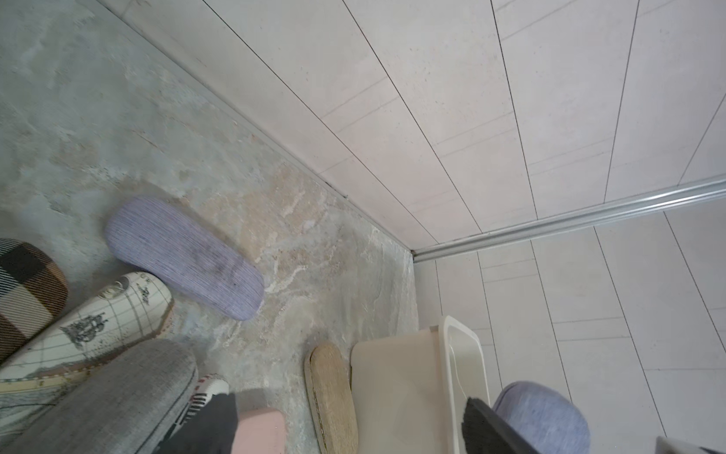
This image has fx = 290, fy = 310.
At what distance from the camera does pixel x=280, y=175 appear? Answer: 17.5 inches
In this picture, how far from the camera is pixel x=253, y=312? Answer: 12.4 inches
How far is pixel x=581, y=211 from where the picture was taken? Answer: 27.6 inches
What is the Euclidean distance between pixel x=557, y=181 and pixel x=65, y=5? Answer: 29.9 inches
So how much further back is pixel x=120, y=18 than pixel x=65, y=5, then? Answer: 2.0 inches
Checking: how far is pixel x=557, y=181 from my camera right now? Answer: 24.0 inches
